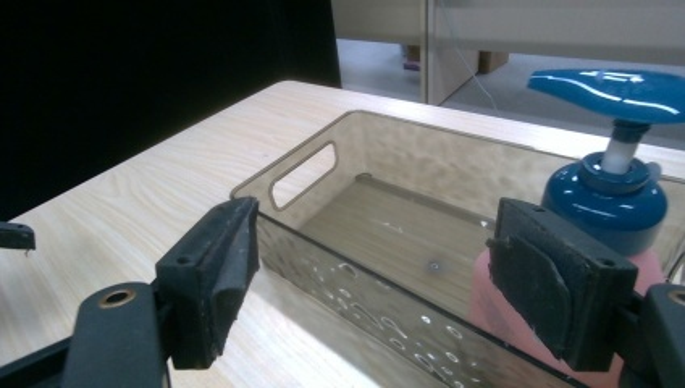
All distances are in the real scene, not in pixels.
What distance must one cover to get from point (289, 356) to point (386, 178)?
0.199 m

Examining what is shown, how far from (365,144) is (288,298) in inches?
6.71

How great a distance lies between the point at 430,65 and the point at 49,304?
1730 millimetres

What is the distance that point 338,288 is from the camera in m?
0.223

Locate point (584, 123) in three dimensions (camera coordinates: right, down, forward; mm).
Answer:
(1122, -325, 1617)

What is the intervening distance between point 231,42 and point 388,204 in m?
1.115

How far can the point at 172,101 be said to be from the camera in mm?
1081

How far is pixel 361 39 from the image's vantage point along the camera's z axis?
1.938 meters

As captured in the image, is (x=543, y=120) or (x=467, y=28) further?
(x=543, y=120)

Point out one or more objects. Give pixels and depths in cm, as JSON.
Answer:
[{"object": "bottle", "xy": [605, 198], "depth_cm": 12.1}]

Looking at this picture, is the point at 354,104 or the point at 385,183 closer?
the point at 385,183

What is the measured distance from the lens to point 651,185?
0.122 metres

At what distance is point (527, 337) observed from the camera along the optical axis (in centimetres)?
14.7

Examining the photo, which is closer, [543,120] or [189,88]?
[189,88]

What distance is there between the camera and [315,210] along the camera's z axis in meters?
0.344

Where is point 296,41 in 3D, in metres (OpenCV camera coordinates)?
(-0.185, -0.620, 1.424)

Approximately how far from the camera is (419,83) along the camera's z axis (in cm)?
221.9

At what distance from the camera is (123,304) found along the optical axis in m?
0.060
